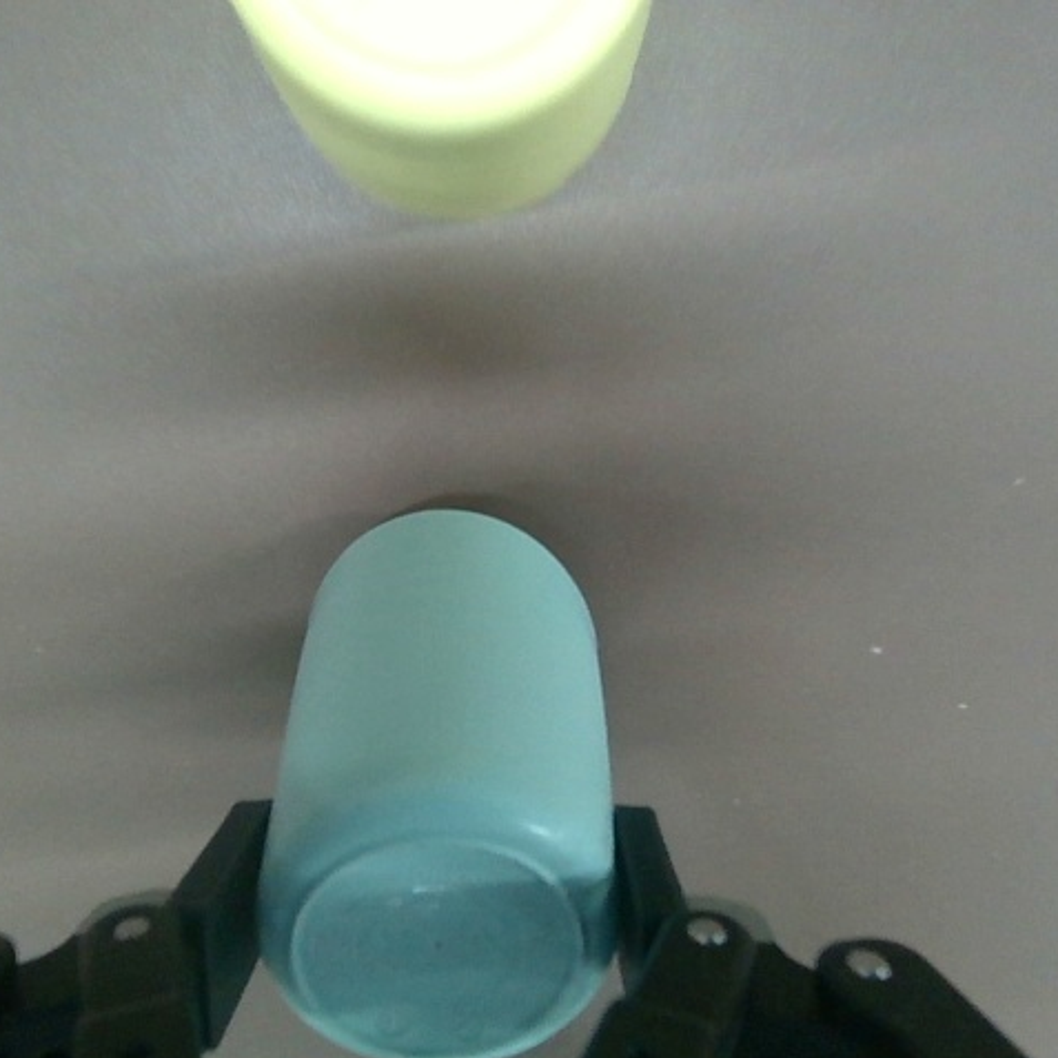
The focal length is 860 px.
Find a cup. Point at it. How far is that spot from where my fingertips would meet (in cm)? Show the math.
Where the fingertips would meet: at (450, 848), depth ≈ 16.4 cm
Cup: at (440, 863), depth ≈ 12.8 cm
Forward = object depth - fingertip depth = 12.8 - 16.4 = -3.6 cm
Right of the fingertips ≈ 0.1 cm
Down from the fingertips ≈ -1.1 cm
Straight-line distance = sqrt(forward^2 + right^2 + down^2) = sqrt((-3.6)^2 + 0.1^2 + (-1.1)^2) = 3.8 cm
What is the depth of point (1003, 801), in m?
0.246
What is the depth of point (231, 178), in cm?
18.4
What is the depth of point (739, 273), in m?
0.195
